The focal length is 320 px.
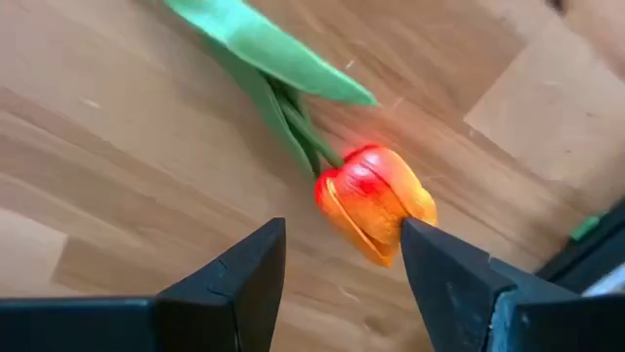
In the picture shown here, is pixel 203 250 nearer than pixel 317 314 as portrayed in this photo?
Yes

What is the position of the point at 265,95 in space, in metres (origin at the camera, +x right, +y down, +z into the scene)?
(-0.020, -0.030, 0.116)

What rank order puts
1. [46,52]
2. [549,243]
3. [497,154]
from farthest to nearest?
1. [549,243]
2. [497,154]
3. [46,52]

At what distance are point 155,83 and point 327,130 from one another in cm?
6.7

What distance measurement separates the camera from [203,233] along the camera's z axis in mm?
147

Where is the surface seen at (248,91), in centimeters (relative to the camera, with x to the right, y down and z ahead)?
(-2.6, -3.1, 11.7)

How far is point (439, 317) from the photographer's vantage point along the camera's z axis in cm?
8.0

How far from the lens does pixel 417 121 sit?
12.8 cm

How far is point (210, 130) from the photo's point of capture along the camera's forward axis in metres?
0.12

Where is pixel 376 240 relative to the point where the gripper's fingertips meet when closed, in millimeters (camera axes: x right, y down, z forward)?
(10, 5, 5)

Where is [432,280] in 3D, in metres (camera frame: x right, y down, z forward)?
(0.030, 0.028, 0.084)

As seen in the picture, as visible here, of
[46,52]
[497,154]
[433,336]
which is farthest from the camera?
[497,154]

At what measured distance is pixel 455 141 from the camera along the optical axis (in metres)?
0.13

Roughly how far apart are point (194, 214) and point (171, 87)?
5.6 cm

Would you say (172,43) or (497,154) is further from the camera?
(497,154)

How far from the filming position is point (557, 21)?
113 millimetres

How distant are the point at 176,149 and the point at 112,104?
1.09 inches

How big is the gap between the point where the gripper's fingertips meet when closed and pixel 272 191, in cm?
4.4

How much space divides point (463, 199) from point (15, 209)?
0.656 ft

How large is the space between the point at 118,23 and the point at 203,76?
0.104 feet

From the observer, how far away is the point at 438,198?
0.471ft

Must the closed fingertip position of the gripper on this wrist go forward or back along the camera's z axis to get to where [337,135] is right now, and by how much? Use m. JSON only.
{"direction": "forward", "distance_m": 0.020}

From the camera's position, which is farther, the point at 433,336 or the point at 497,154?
the point at 497,154

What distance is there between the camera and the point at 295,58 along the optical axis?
10.3 cm

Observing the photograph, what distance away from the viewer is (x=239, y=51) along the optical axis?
10.1cm

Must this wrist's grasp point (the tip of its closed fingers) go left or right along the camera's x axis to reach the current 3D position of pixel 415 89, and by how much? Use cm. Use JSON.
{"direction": "right", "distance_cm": 2.7}

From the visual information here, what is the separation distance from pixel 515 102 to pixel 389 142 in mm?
52
